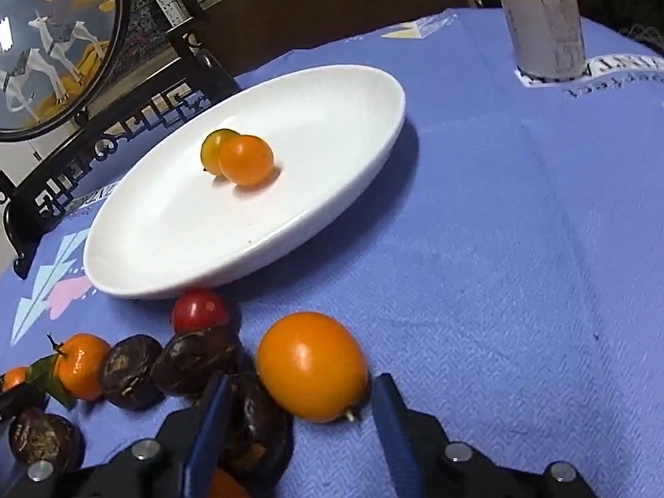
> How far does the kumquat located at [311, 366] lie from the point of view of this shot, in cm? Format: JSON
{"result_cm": 11.3}
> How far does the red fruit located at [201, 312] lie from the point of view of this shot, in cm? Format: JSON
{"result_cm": 16.0}
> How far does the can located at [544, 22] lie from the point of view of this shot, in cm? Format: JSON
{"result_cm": 16.4}
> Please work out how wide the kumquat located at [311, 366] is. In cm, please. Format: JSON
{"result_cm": 4.1}
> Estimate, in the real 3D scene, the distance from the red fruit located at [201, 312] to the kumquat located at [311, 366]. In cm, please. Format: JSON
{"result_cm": 6.8}
